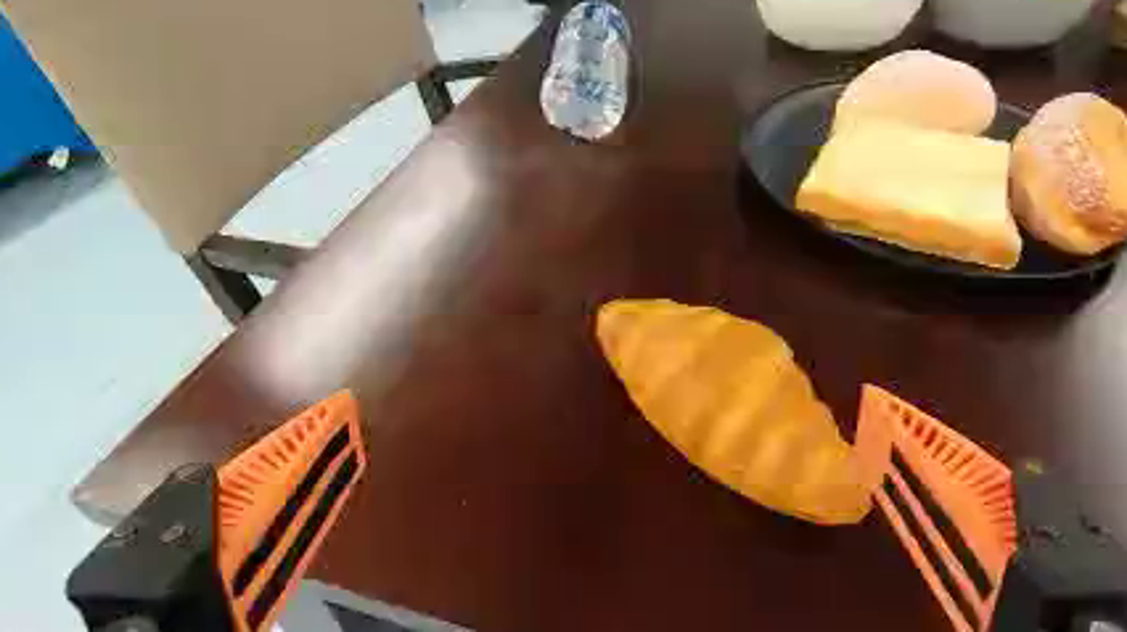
Need depth of the croissant from the camera. [meters]

0.254

Width across the bottle at (585, 85), please. [meters]

0.062

Would the croissant go between two walls 0.027 metres apart? (Y/N)

N

what is distance of the bottle at (585, 85) to the camera
[meters]

0.468

